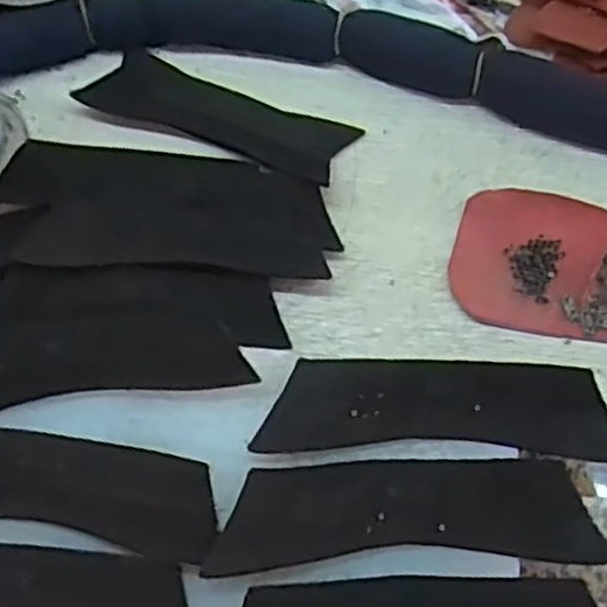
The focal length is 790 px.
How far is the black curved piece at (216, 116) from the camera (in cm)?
70.8
